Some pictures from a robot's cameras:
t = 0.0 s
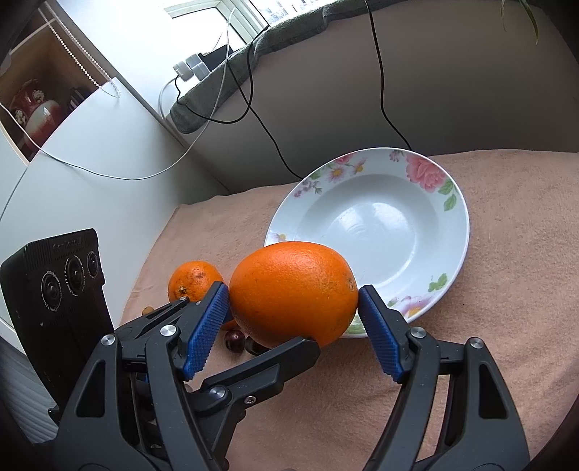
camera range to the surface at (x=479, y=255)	13 cm
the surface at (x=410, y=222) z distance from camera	17 cm
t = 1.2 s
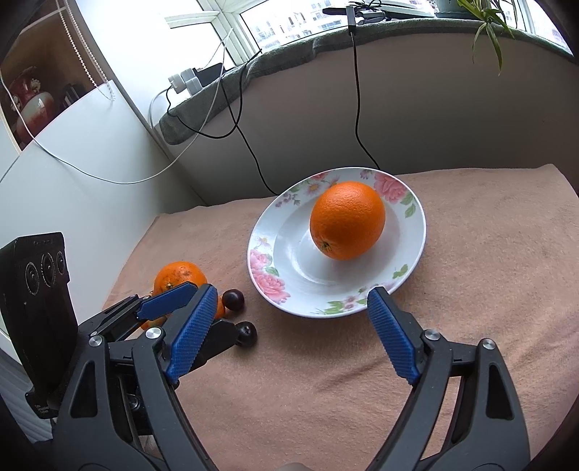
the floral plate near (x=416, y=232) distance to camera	17 cm
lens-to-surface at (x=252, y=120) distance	39 cm
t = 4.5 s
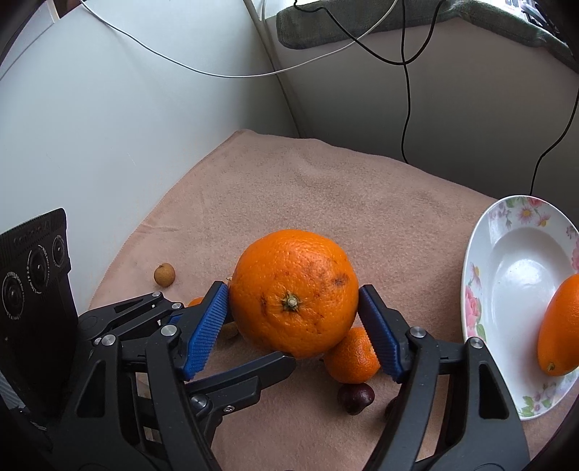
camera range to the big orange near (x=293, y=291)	10 cm
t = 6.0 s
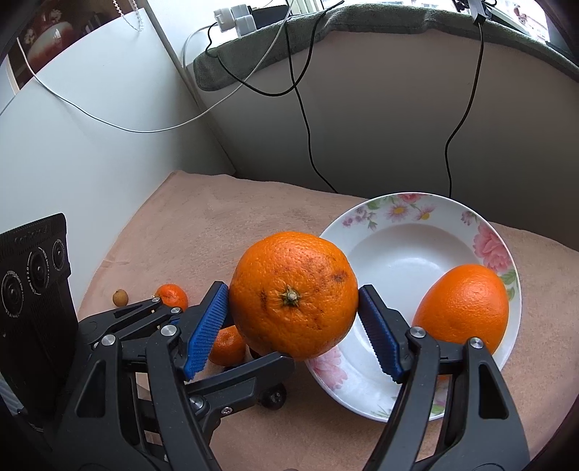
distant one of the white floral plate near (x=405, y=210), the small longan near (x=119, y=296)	The small longan
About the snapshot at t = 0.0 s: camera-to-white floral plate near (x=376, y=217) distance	20 cm
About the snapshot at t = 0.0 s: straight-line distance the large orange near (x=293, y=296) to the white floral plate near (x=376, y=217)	13 cm
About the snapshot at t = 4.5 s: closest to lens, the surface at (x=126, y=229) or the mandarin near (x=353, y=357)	The mandarin near (x=353, y=357)
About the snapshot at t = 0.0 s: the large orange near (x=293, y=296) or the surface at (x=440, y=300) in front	The large orange near (x=293, y=296)
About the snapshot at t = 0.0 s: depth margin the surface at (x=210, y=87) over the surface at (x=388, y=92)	8 cm
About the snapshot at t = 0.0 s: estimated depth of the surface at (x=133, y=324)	13 cm
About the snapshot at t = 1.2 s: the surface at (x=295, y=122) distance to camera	38 cm
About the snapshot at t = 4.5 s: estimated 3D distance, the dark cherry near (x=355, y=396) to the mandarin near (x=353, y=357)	3 cm
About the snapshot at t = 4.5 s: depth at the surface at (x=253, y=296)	10 cm
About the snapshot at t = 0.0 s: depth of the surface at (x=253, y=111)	37 cm
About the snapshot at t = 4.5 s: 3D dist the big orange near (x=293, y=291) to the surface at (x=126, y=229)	33 cm
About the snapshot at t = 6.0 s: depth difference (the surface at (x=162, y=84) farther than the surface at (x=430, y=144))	7 cm
